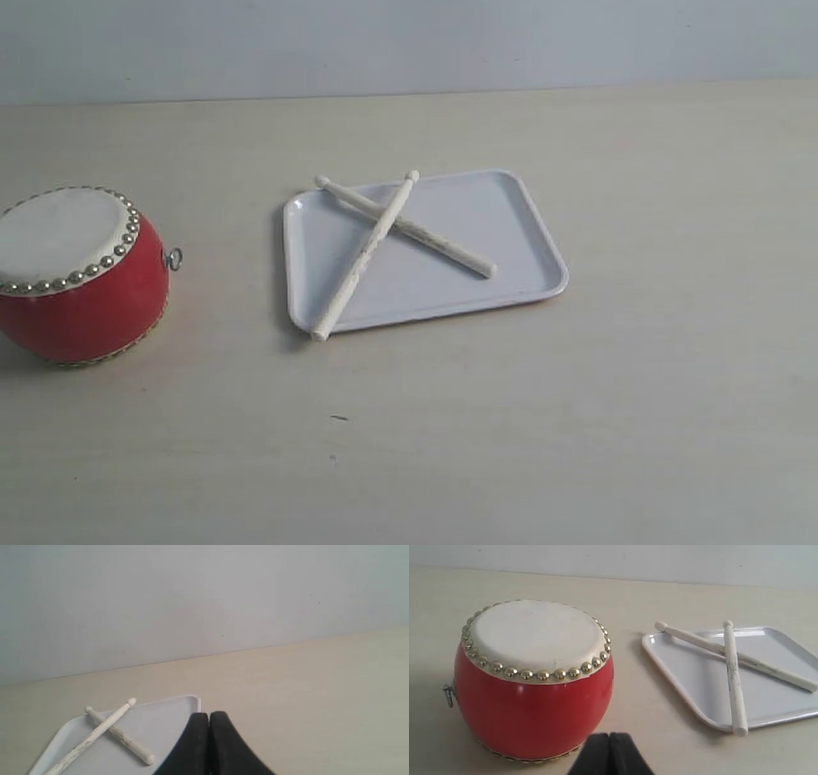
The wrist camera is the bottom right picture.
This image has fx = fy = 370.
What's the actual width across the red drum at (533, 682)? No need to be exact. 13cm.
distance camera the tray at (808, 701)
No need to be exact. 46cm.
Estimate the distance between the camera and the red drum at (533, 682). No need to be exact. 27cm.
